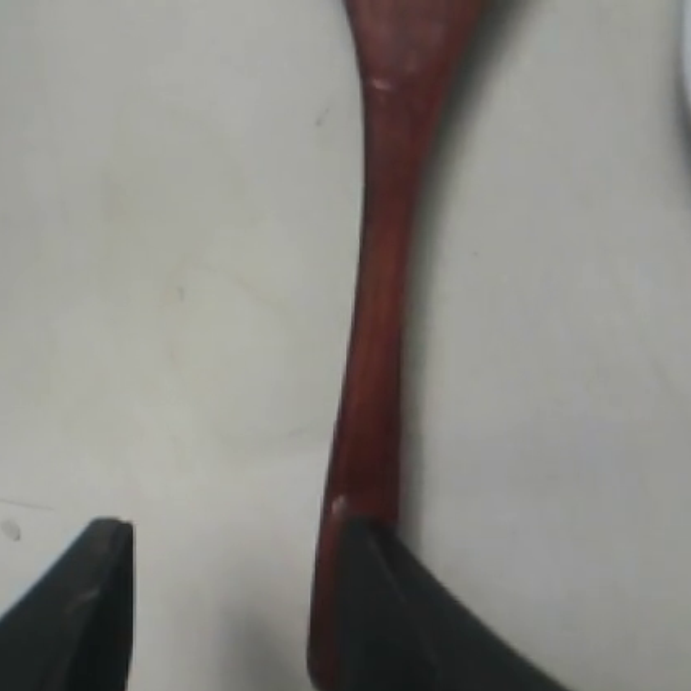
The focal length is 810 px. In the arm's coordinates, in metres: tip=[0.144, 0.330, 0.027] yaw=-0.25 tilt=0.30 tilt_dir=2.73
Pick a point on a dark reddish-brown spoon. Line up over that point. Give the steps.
Dark reddish-brown spoon: at (411, 41)
Where the gripper would land: (289, 481)
Offset right in the image ≈ 0.016 m
Offset up in the image ≈ 0.075 m
Image right, in the arm's axes = (cos(yaw), sin(yaw)) = (cos(-0.25), sin(-0.25)) = (0.969, -0.247)
Image up, in the arm's axes = (-sin(yaw), cos(yaw)) = (0.247, 0.969)
Move = offset right * image right + offset up * image up = 0.016 * (0.969, -0.247) + 0.075 * (0.247, 0.969) = (0.034, 0.069) m
Goal = tip + move = (0.144, 0.330) + (0.034, 0.069) = (0.178, 0.399) m
Distance to move = sqrt(0.034^2 + 0.069^2) = 0.077 m
Already lined up (within 0.02 m)? 0.077 >= 0.02, so no
